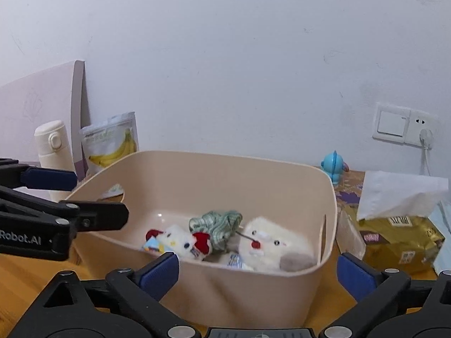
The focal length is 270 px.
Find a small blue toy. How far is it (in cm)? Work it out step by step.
Pixel: (333, 165)
Edge pixels: (326, 155), (341, 176)
Size in the image = √((341 - 326)² + (176 - 155)²) = 26 px
Physical size ≈ 5.6 cm
Depth = focal length · physical size / size in the image = 270 · 5.6 / 26 = 58.2 cm
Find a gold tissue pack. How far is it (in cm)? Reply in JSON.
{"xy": [399, 236], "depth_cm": 30.2}
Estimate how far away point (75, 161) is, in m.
0.614
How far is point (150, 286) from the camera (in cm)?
9.7
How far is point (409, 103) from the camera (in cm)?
53.5
